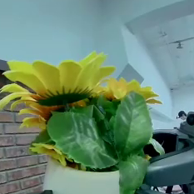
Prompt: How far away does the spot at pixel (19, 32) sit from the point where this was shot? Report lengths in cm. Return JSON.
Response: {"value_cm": 55.0}

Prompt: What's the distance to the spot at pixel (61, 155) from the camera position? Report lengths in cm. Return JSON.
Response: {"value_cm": 7.3}

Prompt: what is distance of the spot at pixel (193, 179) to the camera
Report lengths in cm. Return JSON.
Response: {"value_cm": 9.0}

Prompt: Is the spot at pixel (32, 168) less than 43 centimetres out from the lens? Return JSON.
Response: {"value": false}

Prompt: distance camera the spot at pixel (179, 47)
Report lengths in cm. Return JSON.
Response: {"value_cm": 295.2}

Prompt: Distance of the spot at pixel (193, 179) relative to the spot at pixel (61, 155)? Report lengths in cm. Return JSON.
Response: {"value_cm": 13.0}

